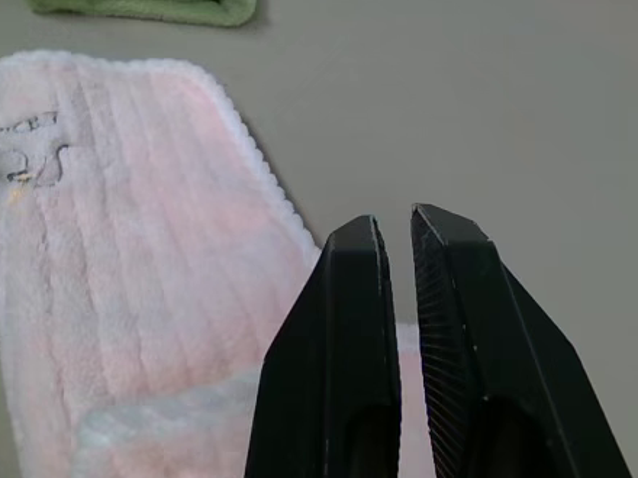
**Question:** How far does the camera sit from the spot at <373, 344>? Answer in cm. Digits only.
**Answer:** 6.6

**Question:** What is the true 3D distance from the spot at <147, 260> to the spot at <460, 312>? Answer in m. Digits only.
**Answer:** 0.184

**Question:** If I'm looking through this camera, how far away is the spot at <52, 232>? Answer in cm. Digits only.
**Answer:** 23.6

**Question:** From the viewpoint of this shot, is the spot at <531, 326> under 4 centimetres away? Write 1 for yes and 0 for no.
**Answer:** 0

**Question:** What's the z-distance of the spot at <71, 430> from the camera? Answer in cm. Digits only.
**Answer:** 18.0

